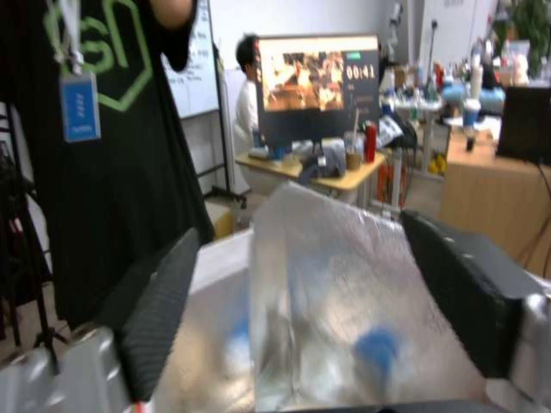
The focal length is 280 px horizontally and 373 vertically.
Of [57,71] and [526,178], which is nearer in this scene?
[57,71]

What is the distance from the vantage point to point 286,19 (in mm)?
3858

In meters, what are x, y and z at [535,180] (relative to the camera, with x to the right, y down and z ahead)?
(1.082, -0.096, 1.161)

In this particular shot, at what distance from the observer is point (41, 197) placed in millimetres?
602

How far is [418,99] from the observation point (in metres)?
2.516

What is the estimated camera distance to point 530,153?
124.6 cm

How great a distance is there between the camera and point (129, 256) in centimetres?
66.1

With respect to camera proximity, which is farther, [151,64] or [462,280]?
[151,64]

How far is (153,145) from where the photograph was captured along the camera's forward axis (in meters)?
0.656

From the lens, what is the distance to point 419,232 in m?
0.115

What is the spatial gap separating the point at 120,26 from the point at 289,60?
0.840 m

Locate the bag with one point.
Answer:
(338, 299)

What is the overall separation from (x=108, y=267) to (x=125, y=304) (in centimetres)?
67.2

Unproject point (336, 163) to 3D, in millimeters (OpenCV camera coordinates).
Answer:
(286, -163, 1299)

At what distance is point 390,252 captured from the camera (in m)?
0.291

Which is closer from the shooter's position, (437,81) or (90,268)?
(90,268)

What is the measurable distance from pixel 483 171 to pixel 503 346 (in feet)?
4.878

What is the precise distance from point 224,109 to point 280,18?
1.264 meters
